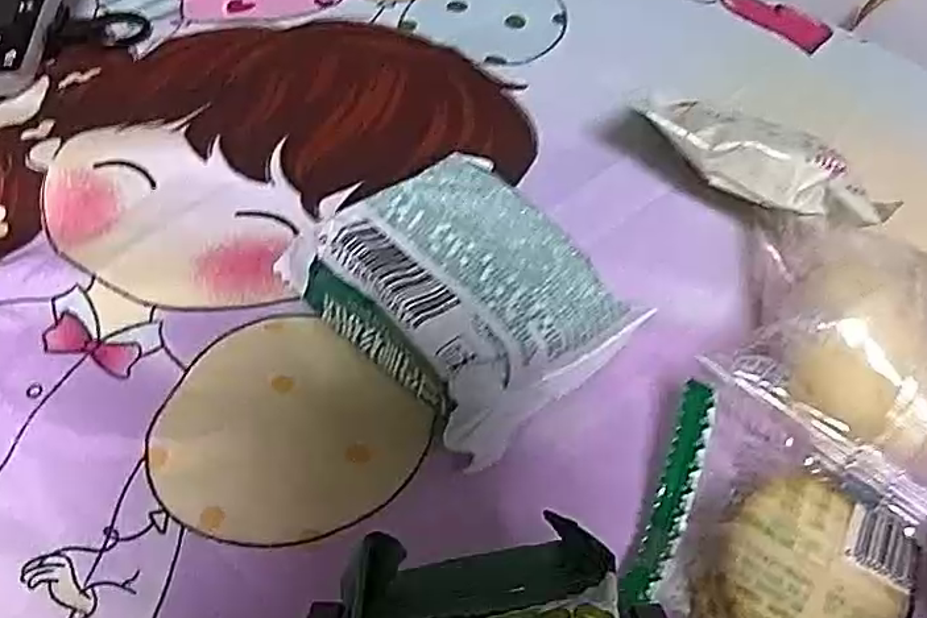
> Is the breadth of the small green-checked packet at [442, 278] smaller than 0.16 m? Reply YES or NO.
YES.
